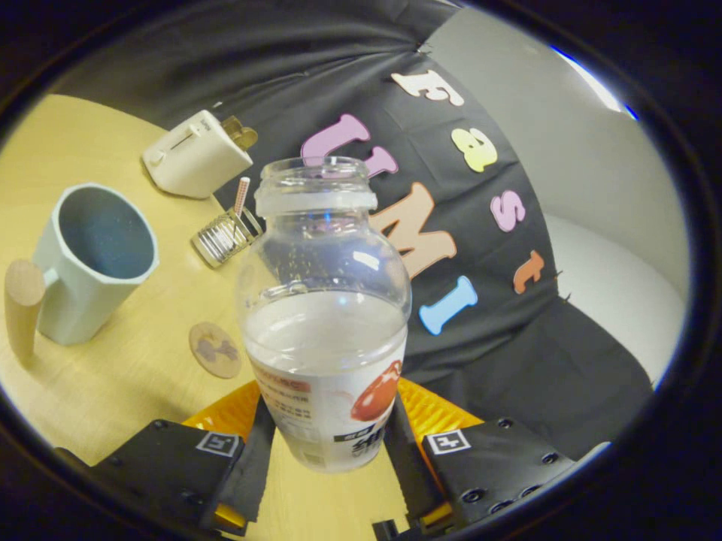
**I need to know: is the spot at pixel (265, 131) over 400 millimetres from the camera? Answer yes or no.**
yes

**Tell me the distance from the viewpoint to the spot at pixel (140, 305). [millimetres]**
In camera coordinates, the spot at pixel (140, 305) has a depth of 160 millimetres.

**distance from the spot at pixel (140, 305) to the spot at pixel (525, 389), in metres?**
The distance separating the spot at pixel (140, 305) and the spot at pixel (525, 389) is roughly 1.419 metres.

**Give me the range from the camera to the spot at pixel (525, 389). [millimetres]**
Seen from the camera, the spot at pixel (525, 389) lies at a depth of 882 millimetres.

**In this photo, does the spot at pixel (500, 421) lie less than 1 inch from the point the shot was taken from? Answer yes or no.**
no

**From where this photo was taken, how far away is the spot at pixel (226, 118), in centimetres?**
From the lens, the spot at pixel (226, 118) is about 63.6 centimetres away.

